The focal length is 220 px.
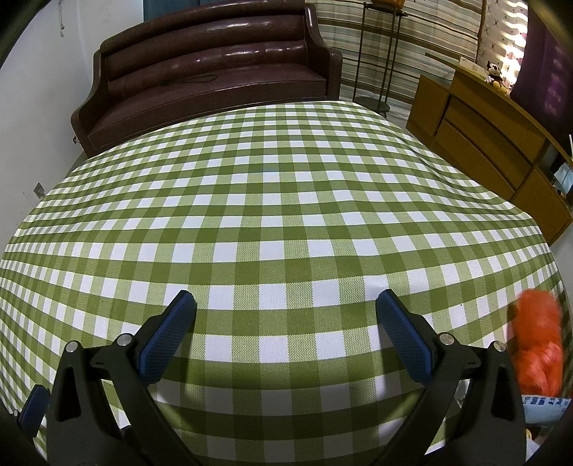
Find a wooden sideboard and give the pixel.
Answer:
[494,143]

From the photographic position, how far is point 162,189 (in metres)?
0.22

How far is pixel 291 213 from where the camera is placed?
0.645 feet

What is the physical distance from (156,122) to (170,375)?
1.40 metres

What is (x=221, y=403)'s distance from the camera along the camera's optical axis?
103 millimetres

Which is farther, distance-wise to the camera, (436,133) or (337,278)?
(436,133)

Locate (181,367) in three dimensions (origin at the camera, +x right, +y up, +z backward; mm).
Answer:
(-61, -79, -101)

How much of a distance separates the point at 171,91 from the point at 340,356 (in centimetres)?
157.6

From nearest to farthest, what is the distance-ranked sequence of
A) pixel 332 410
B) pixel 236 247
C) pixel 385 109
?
pixel 332 410
pixel 236 247
pixel 385 109

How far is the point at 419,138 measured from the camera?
52.62 inches

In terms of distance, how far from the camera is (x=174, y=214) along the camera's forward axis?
19.6 centimetres

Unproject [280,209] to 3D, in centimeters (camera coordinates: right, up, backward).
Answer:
(-0.5, 2.1, -20.0)

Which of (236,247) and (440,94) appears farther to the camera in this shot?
(440,94)

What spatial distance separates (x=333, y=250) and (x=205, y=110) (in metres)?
1.30

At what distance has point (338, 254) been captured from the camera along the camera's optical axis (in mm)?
170

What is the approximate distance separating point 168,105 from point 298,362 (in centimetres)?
138.9

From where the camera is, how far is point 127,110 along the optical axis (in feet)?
3.29

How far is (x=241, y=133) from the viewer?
11.79 inches
